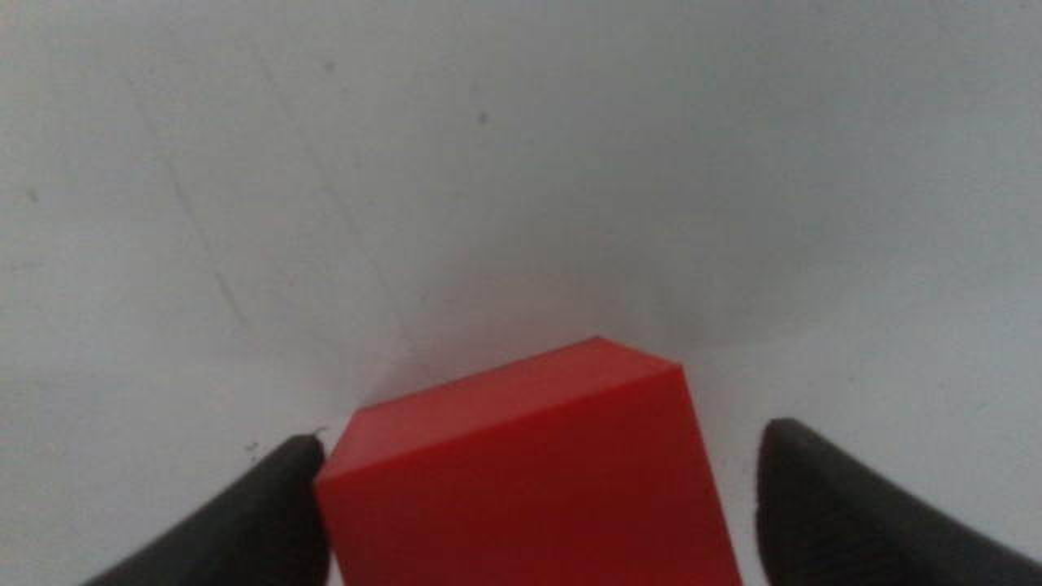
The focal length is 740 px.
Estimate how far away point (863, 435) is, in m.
0.160
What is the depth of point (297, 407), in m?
0.141
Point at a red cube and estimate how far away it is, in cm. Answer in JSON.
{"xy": [523, 477], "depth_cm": 9.9}
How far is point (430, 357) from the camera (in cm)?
14.5
